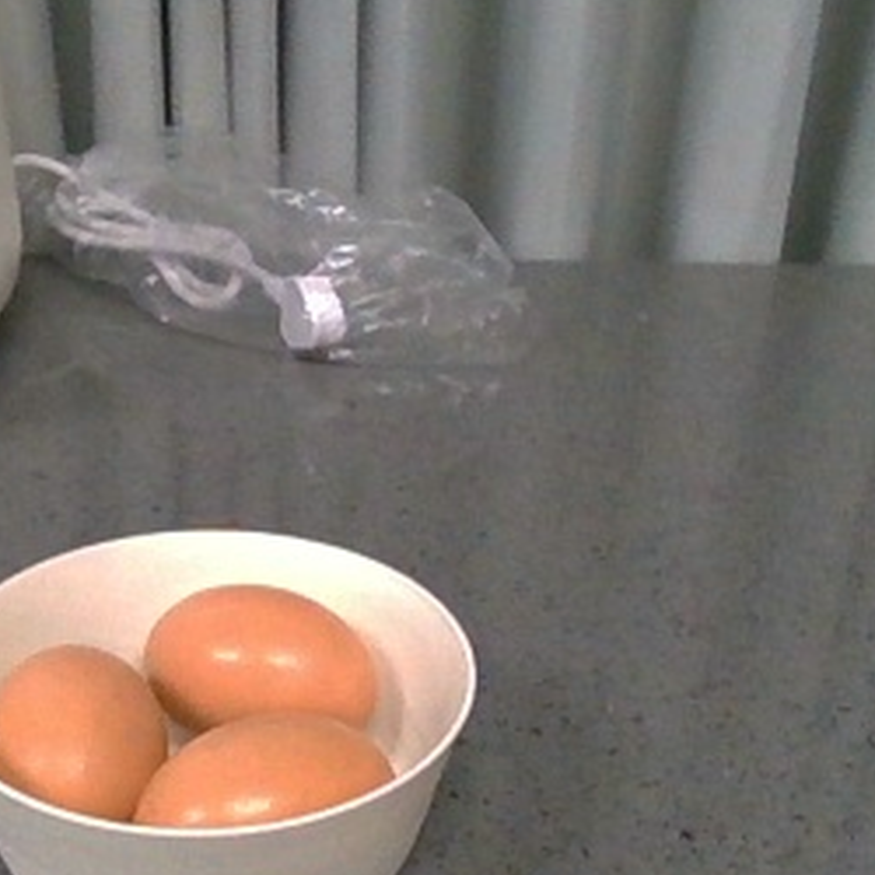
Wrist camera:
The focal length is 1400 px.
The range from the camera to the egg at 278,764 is 28 cm.
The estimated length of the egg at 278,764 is 5 cm.
